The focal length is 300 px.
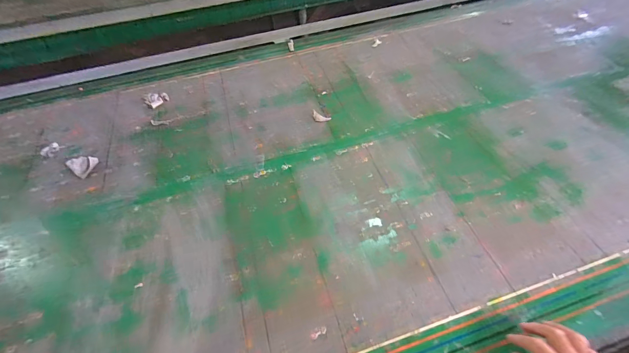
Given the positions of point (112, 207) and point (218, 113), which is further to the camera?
point (218, 113)

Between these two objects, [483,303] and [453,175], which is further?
[453,175]

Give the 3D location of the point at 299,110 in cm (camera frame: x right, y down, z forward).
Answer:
(-4.6, -20.7, 94.6)

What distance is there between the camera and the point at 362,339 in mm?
551

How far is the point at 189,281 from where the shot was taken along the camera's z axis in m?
0.63

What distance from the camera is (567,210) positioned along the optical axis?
688 mm

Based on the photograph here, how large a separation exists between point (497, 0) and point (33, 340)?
1956 mm

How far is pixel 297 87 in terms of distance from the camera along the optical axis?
1.03 meters

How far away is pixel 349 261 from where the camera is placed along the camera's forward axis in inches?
25.08

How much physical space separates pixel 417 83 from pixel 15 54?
201.1cm

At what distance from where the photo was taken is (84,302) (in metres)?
0.62

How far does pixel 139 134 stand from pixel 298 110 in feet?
1.63

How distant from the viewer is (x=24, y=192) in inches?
32.60

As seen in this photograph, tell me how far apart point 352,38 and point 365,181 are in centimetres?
72.8

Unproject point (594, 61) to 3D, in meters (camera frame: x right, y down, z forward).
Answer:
(0.956, -0.394, 1.027)

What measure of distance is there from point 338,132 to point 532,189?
1.662 feet

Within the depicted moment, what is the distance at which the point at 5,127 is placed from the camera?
3.246 ft

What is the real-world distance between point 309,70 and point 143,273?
81.0 cm

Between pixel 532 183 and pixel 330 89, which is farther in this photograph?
pixel 330 89

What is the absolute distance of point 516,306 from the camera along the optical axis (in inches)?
22.57

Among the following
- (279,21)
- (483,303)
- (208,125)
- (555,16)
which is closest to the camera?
(483,303)

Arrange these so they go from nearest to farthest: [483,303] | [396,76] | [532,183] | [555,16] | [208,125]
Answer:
[483,303] < [532,183] < [208,125] < [396,76] < [555,16]

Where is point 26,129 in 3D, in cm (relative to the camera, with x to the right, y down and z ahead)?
(-94.1, -15.3, 98.2)
